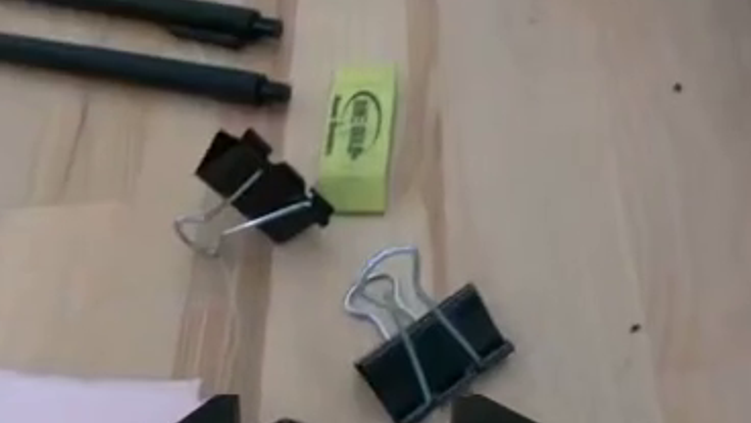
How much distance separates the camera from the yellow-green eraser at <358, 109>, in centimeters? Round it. about 20 cm
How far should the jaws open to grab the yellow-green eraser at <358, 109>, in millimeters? about 19 mm
